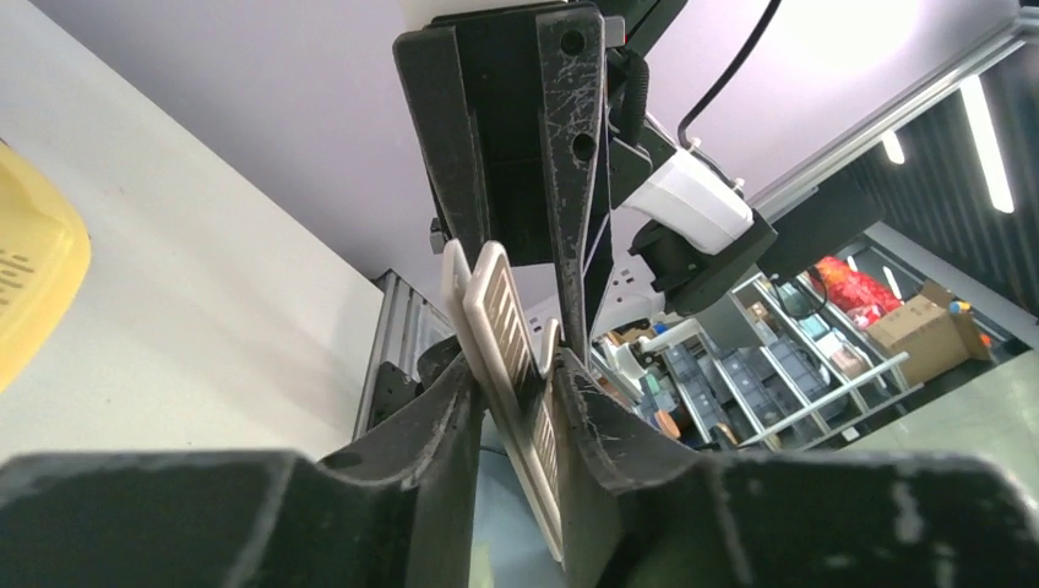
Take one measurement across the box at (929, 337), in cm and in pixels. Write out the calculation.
Real span ~ 57.1 cm
Opposite edges: (904, 304), (952, 367)
Span in pixels = sqrt((952 - 904)**2 + (367 - 304)**2) = 79 px
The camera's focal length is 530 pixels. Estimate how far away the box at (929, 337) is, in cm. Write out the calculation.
Depth = focal length * real span / span in pixels = 530 * 57.1 / 79 = 383.1 cm
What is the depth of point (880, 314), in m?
3.759
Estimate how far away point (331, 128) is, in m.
0.714
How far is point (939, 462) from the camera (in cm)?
3.4
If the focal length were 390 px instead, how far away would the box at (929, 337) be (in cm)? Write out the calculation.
Depth = focal length * real span / span in pixels = 390 * 57.1 / 79 = 281.9 cm
